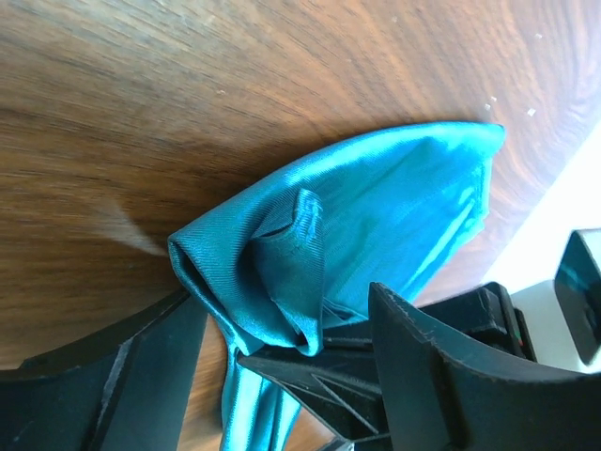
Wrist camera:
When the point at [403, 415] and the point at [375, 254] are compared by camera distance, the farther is the point at [375, 254].
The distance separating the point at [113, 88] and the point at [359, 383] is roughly 147 millimetres.
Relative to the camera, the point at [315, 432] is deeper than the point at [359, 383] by 268 millimetres.
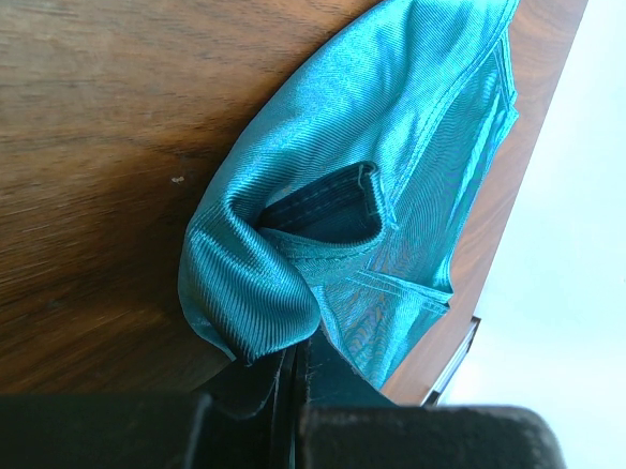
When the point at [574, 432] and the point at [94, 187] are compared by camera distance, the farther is the point at [574, 432].
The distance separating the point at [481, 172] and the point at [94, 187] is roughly 254 millimetres.
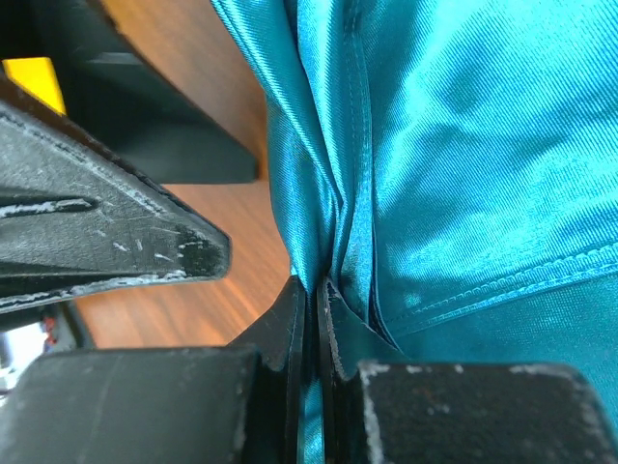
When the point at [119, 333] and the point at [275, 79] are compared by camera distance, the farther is the point at [119, 333].
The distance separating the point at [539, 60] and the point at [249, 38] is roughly 78 millimetres.
